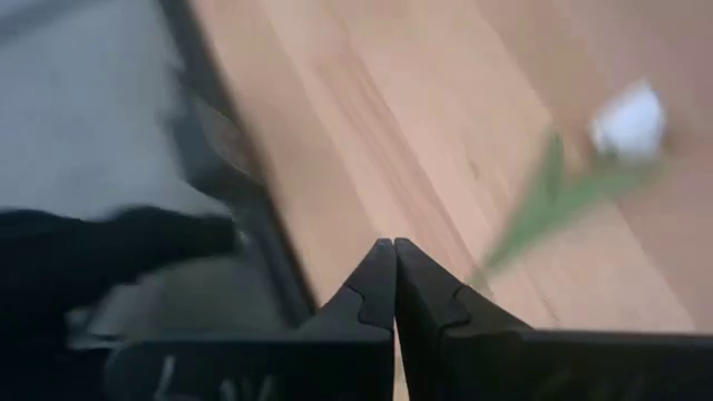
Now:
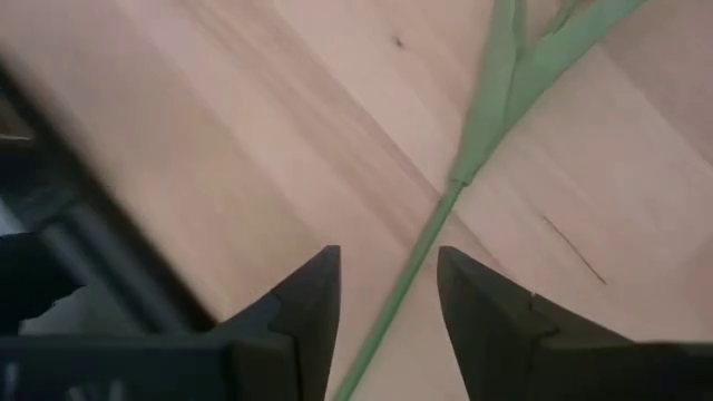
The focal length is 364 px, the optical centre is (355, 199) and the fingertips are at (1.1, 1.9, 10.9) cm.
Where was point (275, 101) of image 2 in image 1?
[389, 187]
